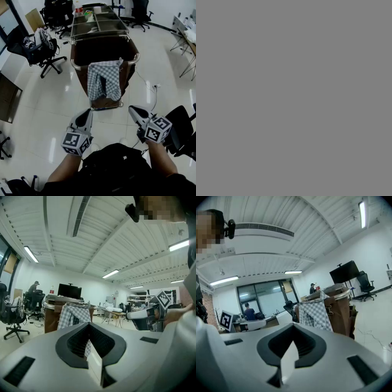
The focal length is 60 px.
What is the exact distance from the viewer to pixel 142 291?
209.57 inches

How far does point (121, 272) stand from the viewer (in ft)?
10.416

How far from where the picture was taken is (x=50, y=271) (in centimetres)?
259.3

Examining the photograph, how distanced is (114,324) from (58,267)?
460.6 centimetres

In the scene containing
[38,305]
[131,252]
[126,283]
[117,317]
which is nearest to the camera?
[38,305]

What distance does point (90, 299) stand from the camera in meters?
3.815

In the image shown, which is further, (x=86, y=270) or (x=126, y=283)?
(x=126, y=283)

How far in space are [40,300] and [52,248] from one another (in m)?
2.186

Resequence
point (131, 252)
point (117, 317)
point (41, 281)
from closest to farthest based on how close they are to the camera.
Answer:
point (131, 252), point (41, 281), point (117, 317)

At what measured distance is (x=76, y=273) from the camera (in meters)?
3.433

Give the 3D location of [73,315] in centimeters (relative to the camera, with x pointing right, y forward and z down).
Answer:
(-13.9, 29.9, 12.8)

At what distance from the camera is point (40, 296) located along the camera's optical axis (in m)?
1.486

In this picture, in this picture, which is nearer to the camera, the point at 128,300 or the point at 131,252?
the point at 131,252

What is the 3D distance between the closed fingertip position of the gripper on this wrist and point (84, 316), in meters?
0.253

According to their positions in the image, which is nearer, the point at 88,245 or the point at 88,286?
the point at 88,245

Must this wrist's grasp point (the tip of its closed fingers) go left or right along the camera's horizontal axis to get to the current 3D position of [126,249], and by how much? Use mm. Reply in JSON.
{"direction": "right", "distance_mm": 1079}

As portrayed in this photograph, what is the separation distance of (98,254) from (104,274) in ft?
6.867

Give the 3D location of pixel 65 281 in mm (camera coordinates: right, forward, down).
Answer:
(-1948, 3070, -755)

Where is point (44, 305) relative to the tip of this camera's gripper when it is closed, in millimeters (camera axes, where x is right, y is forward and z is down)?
(-305, 140, 19)

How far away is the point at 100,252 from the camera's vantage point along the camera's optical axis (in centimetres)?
185.0

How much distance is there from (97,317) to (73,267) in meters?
3.645

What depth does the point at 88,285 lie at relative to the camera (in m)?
3.807

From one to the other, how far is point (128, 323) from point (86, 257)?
13.949 ft

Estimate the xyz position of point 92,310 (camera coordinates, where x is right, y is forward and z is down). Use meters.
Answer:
(-0.043, 0.454, 0.131)

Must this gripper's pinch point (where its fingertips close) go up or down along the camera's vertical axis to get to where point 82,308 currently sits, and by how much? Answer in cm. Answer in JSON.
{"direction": "down", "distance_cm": 4.3}

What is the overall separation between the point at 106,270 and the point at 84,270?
1.348m

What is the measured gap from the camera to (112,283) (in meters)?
4.893
